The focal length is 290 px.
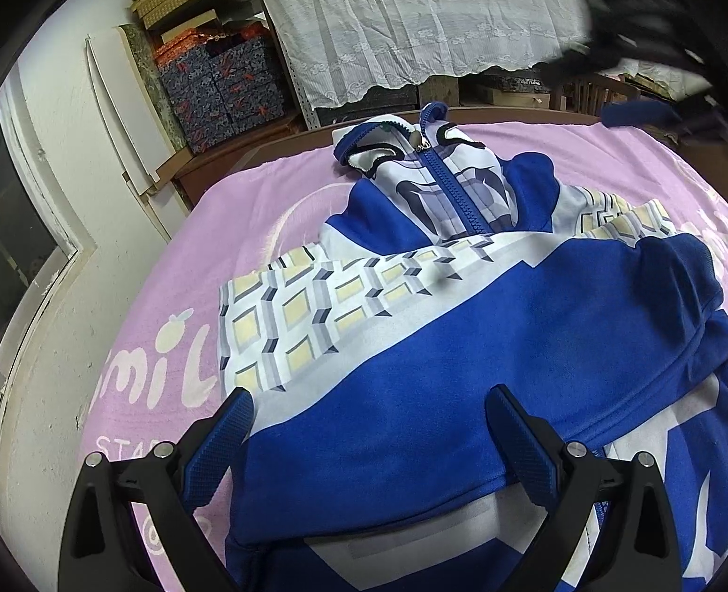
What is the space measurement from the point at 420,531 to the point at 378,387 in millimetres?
62

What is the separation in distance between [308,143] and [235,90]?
89.1 centimetres

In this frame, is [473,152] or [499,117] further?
[499,117]

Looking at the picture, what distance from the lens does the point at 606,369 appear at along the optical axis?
90mm

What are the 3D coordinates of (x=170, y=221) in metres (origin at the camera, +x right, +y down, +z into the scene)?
(-0.856, -0.338, 1.035)

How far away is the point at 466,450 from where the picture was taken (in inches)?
3.44

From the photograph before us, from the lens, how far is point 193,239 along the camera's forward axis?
282 mm

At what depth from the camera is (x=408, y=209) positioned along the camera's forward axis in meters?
0.187

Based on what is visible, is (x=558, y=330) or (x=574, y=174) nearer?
(x=558, y=330)

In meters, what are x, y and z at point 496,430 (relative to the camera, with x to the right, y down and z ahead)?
(0.048, 0.049, 0.089)

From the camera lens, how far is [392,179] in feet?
0.667

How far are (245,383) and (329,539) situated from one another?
3.23 inches

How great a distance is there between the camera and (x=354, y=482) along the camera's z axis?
0.276 ft

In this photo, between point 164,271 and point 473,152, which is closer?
point 473,152

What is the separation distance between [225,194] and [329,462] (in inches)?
14.21

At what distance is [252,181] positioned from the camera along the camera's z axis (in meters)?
0.347

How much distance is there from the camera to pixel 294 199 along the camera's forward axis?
27.9 cm

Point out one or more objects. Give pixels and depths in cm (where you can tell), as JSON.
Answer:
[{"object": "pink sheet", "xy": [148, 355], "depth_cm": 17.9}, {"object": "white lace cloth", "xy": [416, 35]}]
